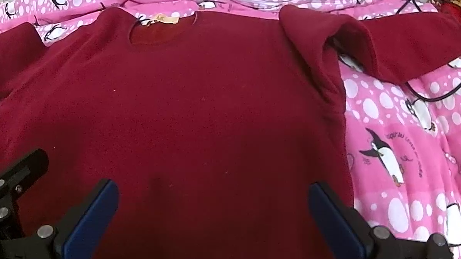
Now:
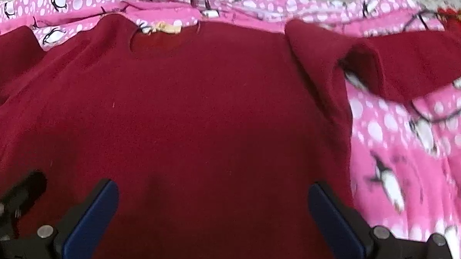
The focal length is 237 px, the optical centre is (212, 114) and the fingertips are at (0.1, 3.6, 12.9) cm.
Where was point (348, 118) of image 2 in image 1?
[341, 94]
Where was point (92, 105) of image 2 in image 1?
[94, 95]
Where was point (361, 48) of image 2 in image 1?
[351, 27]
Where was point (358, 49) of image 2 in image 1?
[349, 29]
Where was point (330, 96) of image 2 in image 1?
[323, 74]
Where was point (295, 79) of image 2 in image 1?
[290, 62]
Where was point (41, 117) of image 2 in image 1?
[44, 112]
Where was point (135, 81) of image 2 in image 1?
[135, 70]
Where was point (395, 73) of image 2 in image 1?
[389, 54]
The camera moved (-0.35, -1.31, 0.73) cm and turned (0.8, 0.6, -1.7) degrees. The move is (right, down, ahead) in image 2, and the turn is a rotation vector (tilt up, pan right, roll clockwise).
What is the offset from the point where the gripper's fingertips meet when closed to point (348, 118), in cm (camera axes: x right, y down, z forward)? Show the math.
Same point in image 1: (341, 94)
Lens distortion: too large to triangulate
Estimated depth ≈ 15.6 cm
Right of the camera ≈ 10.1 cm
Down from the camera ≈ 0.3 cm
From the fingertips = (right, down, depth) - fingertips = (10.1, 0.3, 15.6) - (0.1, 3.6, 12.9) = (10.0, -3.3, 2.7) cm
Between the fingers? no
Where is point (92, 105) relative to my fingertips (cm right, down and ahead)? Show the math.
Same point in image 1: (94, 95)
Lens distortion: too large to triangulate
Estimated depth ≈ 20.7 cm
Right of the camera ≈ -11.4 cm
Down from the camera ≈ -0.9 cm
From the fingertips = (right, down, depth) - fingertips = (-11.4, -0.9, 20.7) - (0.1, 3.6, 12.9) = (-11.5, -4.5, 7.8) cm
Between the fingers? no
